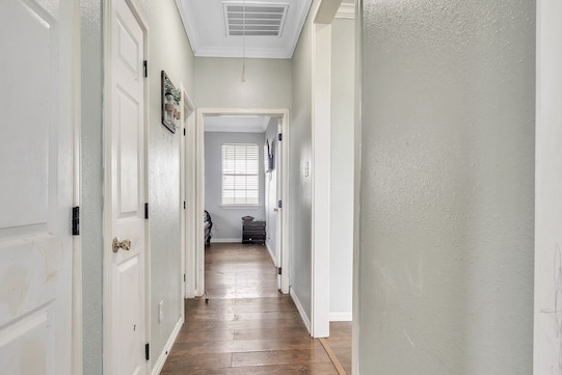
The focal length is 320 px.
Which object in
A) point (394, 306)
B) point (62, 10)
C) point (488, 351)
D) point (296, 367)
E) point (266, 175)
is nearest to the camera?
point (488, 351)

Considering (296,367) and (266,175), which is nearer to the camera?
(296,367)

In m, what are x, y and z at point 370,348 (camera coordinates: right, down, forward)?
(0.40, 0.72, 1.44)

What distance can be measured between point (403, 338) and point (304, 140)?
78.0 inches

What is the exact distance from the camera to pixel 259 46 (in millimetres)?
3465

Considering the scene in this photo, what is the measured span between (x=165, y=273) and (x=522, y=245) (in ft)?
6.62

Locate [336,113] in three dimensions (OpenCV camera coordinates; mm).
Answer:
(463, -625, 2819)

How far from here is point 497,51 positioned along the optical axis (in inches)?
29.5

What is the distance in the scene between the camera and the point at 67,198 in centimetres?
96

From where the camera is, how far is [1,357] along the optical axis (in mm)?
686

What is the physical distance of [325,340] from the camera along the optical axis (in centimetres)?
246

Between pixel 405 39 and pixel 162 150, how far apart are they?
5.17 ft

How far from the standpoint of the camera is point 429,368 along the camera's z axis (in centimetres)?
99

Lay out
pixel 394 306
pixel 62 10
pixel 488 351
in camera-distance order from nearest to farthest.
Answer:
pixel 488 351, pixel 62 10, pixel 394 306

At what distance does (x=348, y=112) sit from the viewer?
9.27 feet

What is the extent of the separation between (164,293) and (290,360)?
0.96 metres

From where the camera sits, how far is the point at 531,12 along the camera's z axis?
0.66 metres

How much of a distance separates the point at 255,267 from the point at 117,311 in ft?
11.5

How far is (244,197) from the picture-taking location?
24.8 feet

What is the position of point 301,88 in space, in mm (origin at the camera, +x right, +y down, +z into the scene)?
(186, -913, 3063)

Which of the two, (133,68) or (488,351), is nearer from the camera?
(488,351)

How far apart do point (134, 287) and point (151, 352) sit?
1.67ft

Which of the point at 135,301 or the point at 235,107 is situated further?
the point at 235,107
